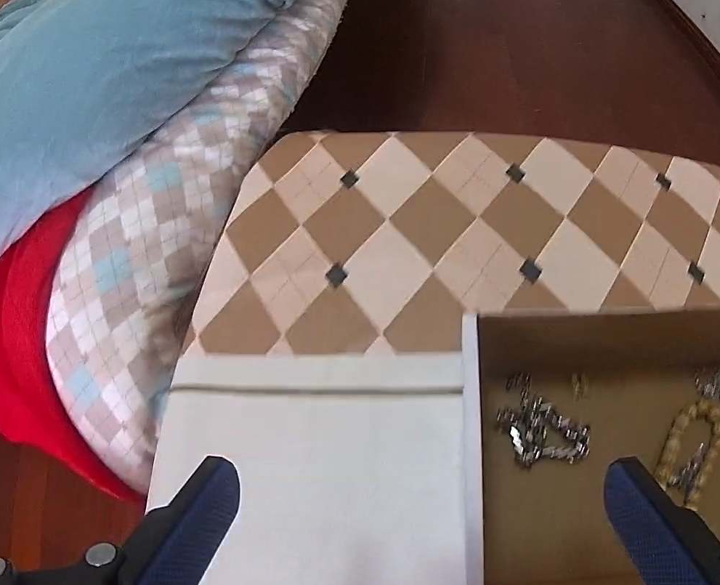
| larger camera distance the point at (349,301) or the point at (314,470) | the point at (349,301) |
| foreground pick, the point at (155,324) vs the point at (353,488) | the point at (353,488) |
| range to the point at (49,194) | 28.5 centimeters |
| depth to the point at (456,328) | 25.3 centimeters |
